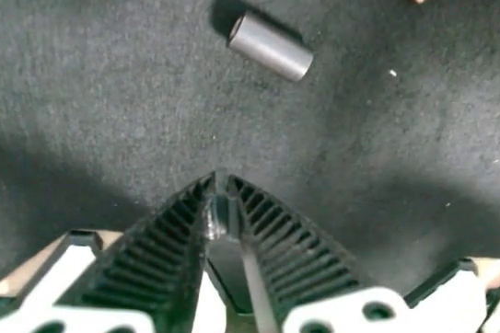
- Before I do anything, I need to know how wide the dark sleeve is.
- 0.019 m
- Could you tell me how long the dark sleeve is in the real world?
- 0.036 m
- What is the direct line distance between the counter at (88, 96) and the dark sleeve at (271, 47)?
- 0.086 m
